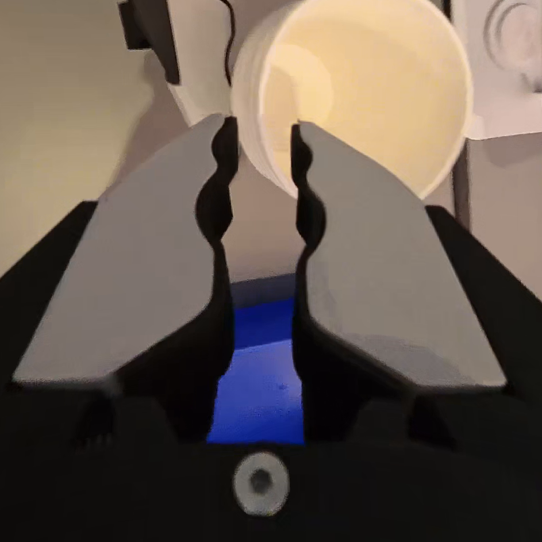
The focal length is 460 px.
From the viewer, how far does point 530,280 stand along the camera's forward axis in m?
0.596

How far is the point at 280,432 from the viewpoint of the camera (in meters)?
0.553

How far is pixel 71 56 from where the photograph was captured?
0.364 meters

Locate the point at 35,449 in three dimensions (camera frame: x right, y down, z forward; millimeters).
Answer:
(-28, 20, 61)

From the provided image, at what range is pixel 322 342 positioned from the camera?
73 millimetres

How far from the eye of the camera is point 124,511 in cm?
5.3

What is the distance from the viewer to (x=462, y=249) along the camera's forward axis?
0.086 meters

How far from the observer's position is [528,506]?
55 mm

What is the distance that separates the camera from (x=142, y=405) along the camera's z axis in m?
0.064

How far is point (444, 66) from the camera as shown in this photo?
0.574 ft
